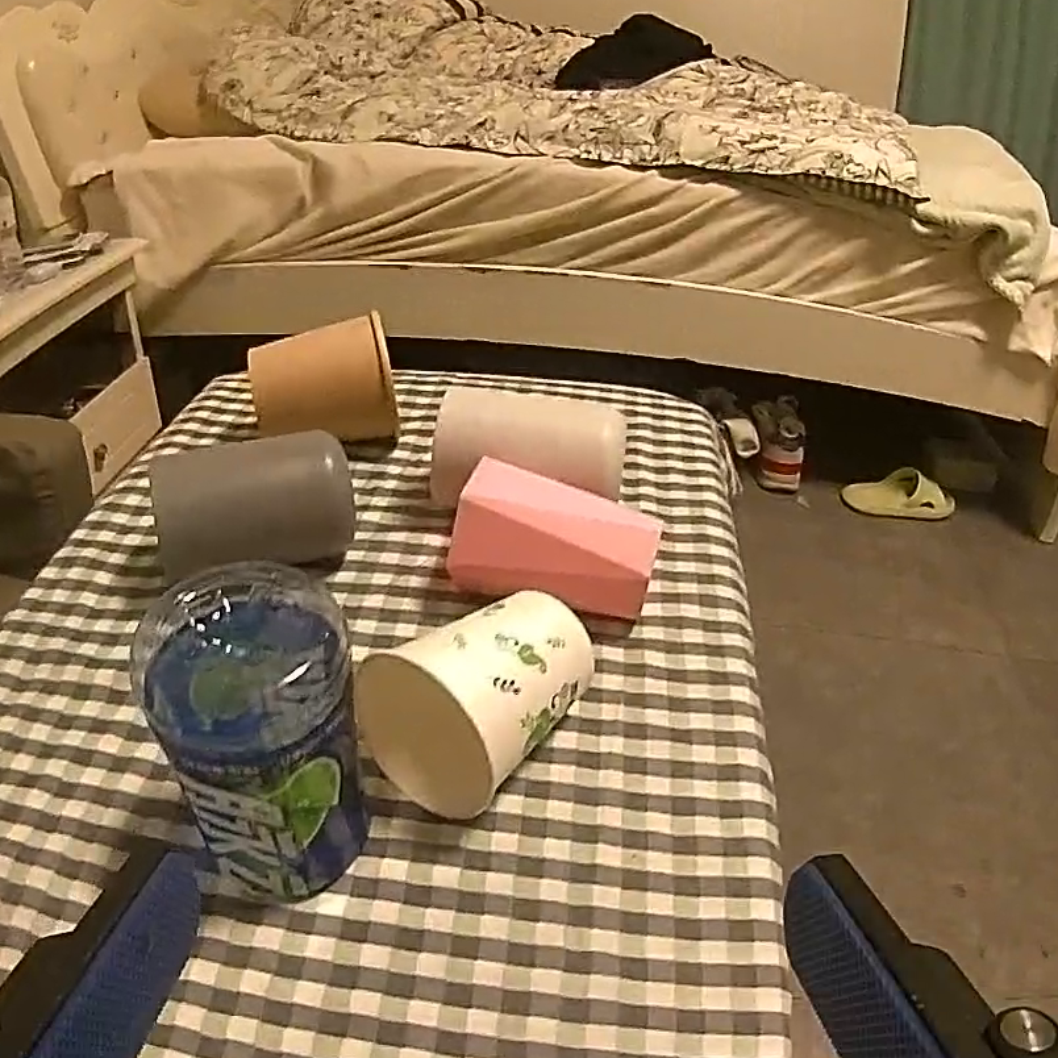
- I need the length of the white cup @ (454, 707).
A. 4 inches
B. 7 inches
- A
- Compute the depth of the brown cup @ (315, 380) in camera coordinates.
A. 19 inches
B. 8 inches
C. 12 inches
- A
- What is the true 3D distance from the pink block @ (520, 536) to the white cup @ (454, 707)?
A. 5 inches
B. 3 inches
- A
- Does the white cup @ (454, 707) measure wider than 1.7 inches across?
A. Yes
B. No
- A
